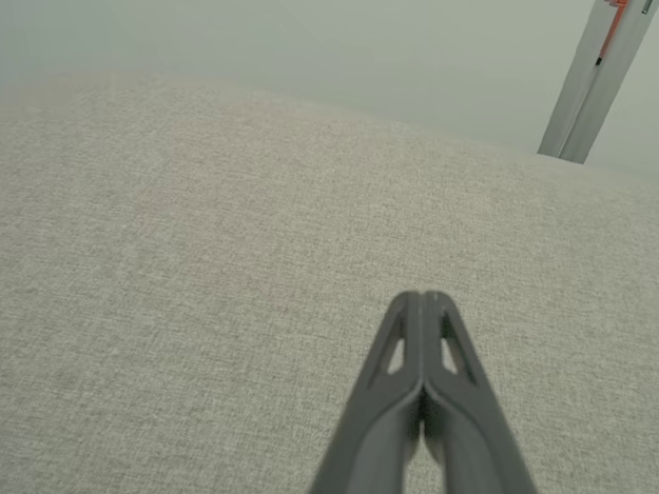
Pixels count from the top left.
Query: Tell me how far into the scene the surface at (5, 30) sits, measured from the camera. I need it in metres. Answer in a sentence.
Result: The distance from the camera to the surface at (5, 30) is 0.822 metres.
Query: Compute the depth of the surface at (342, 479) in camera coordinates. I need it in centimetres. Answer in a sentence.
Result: From the viewpoint of this photo, the surface at (342, 479) is 6.1 centimetres away.
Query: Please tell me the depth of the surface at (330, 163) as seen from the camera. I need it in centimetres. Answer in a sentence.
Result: The surface at (330, 163) has a depth from the camera of 35.4 centimetres.
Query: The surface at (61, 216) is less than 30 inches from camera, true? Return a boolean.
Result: true
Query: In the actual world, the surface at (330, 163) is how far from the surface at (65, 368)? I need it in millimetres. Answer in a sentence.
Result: Going straight from the surface at (330, 163) to the surface at (65, 368) covers 206 millimetres.
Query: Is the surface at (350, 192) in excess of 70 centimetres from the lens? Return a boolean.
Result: false
